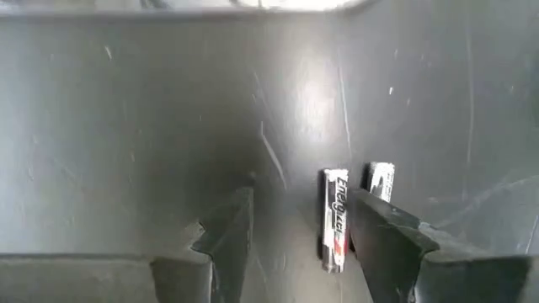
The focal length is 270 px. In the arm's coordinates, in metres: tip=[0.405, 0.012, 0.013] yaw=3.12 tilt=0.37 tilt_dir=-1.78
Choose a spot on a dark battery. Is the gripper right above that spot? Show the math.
Dark battery: pixel (335, 220)
Going straight down, the gripper lands at: (297, 198)
Offset right in the image ≈ 0.015 m
Offset up in the image ≈ -0.009 m
Image right, in the arm's axes = (cos(yaw), sin(yaw)) = (cos(3.12), sin(3.12)) = (-1.000, 0.022)
Image up, in the arm's axes = (-sin(yaw), cos(yaw)) = (-0.022, -1.000)
Move = offset right · image right + offset up · image up = 0.015 · (-1.000, 0.022) + (-0.009) · (-0.022, -1.000) = (-0.015, 0.009) m
New position = tip + move = (0.405, 0.012) + (-0.015, 0.009) = (0.390, 0.021) m
Distance to move = √((-0.015)² + 0.009²) = 0.017 m
Lined up (within 0.02 m)? 0.017 < 0.02, so yes
